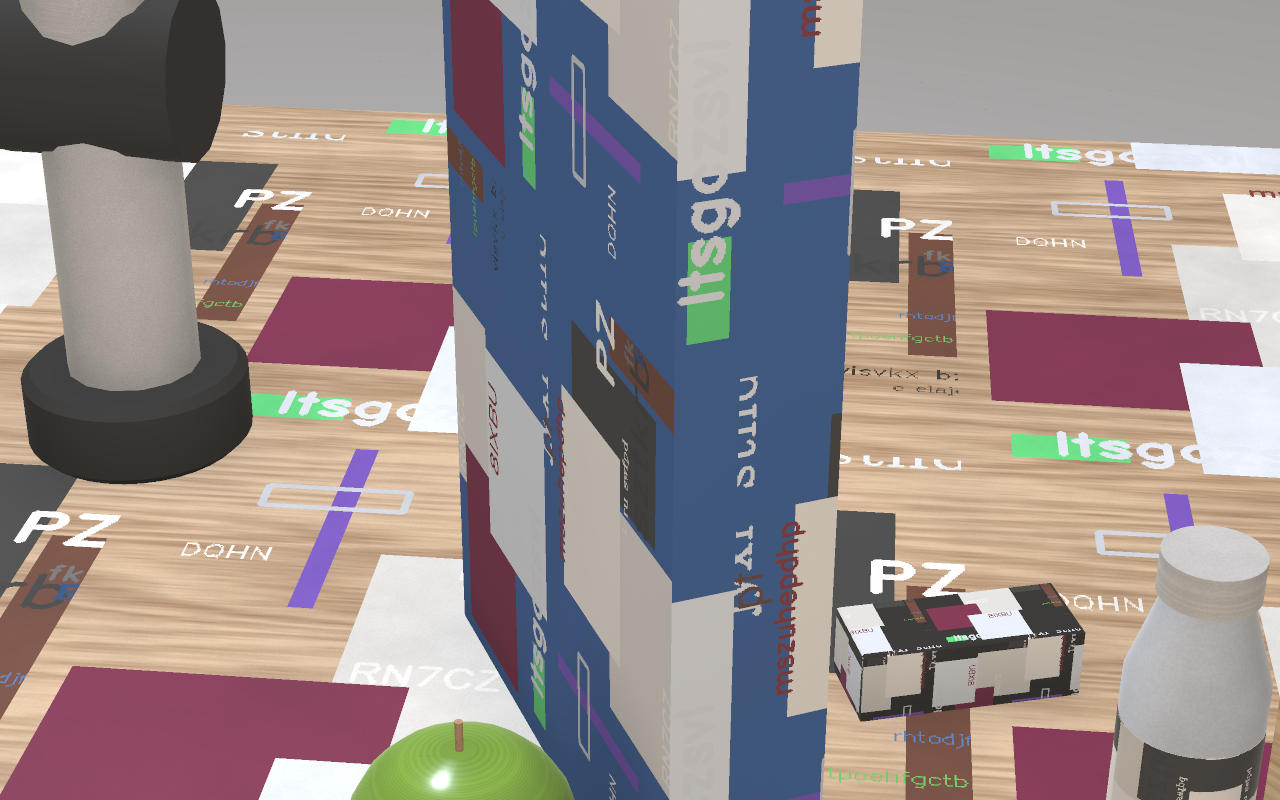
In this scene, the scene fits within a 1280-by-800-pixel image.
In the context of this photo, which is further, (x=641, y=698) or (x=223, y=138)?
(x=223, y=138)

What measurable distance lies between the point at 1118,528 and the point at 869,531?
100 mm

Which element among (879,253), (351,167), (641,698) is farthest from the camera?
(351,167)

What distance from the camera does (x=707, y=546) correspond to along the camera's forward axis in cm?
63.4

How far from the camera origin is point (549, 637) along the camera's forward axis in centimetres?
76.1

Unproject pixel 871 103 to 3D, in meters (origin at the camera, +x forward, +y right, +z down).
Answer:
(3.831, 0.382, -0.489)

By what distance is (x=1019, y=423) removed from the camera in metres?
1.003

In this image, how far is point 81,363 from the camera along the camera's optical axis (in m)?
0.951

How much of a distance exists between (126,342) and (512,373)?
254mm

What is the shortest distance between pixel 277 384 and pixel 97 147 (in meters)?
0.167

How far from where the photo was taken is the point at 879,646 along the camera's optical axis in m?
0.801

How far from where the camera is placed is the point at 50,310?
1098 millimetres

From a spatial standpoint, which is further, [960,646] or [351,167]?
[351,167]

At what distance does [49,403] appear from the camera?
945 millimetres

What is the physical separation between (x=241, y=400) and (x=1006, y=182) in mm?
467

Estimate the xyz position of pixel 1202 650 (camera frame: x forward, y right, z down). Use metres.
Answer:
(0.647, 0.157, 0.070)

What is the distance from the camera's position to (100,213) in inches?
35.98
